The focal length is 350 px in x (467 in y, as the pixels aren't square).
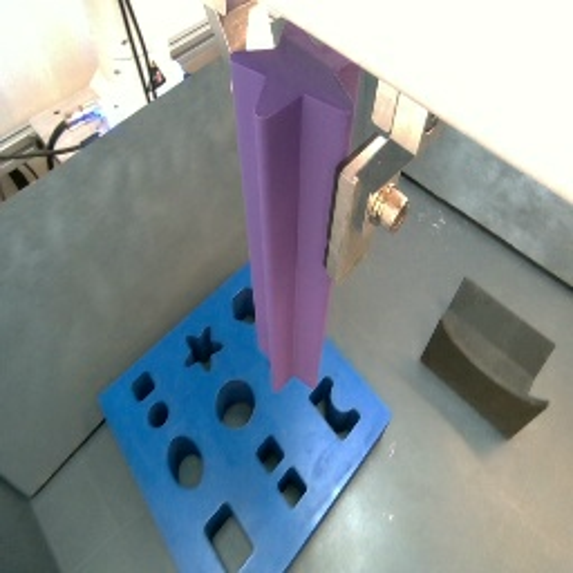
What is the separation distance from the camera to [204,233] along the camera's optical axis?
1.583 feet

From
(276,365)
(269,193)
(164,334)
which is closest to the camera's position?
(269,193)

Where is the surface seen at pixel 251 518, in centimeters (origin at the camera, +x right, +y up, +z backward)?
(-2.6, -16.2, -32.8)

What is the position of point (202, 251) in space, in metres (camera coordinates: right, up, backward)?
(-0.106, 0.038, -0.482)

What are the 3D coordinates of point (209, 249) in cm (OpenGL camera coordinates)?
(-9.8, 4.1, -48.8)

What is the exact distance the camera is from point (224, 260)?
0.50 meters

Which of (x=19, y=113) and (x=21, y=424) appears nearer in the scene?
(x=21, y=424)

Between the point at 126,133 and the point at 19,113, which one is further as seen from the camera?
the point at 19,113

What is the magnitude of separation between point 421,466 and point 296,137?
1.217 feet

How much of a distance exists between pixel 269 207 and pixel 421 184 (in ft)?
1.80

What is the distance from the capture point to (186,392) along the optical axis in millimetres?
386

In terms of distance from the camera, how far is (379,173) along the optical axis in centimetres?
11.1

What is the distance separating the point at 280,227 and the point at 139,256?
340 mm

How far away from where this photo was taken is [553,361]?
0.46 m

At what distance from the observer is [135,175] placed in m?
0.43

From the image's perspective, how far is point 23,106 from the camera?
783mm

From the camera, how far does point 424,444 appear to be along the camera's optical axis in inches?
16.13

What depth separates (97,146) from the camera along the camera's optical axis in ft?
1.33

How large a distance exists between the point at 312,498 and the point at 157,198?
322 millimetres

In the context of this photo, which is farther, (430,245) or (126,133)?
(430,245)

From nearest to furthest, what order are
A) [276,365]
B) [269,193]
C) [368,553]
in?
[269,193], [276,365], [368,553]

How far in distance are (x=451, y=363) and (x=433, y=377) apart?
0.112 ft

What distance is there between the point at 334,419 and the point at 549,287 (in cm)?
37.4
